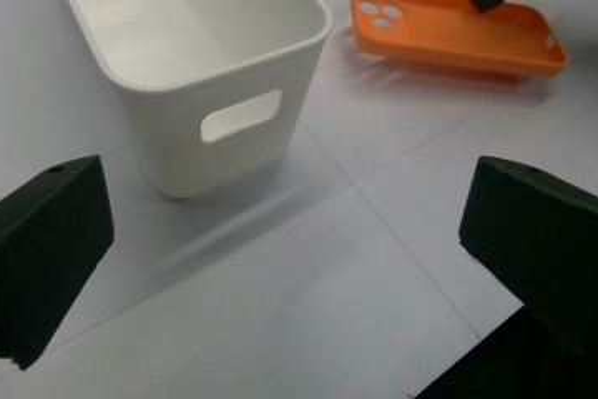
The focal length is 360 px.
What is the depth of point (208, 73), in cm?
13.1
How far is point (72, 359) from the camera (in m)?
0.17
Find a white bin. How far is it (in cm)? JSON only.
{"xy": [206, 62], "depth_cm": 26.4}
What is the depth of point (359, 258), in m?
0.20
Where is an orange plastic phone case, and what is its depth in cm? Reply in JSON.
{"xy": [432, 30], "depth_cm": 28.4}
